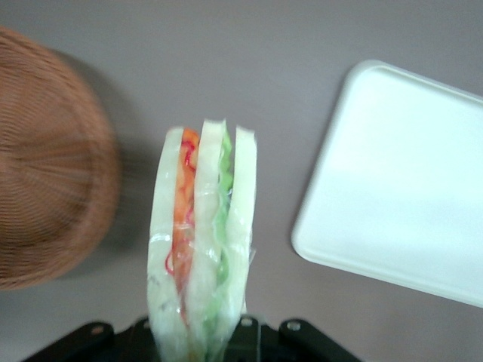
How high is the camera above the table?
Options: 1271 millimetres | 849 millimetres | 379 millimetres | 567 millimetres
379 millimetres
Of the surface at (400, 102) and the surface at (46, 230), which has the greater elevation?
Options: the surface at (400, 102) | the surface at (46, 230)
the surface at (46, 230)
